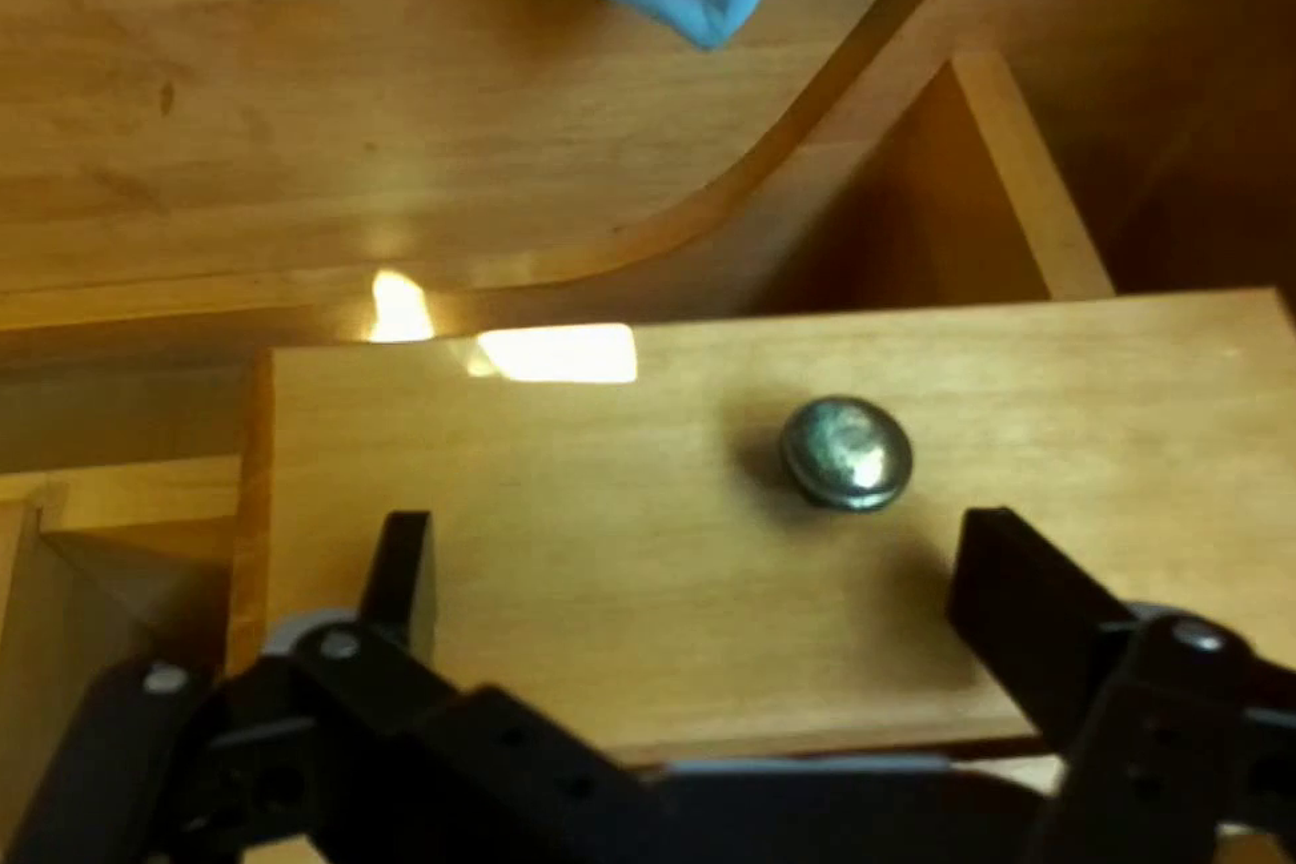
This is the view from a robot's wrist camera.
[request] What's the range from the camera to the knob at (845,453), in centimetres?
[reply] The range from the camera to the knob at (845,453) is 16.7cm.
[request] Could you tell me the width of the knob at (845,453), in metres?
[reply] A grasp on the knob at (845,453) requires a jaw opening of about 0.022m.
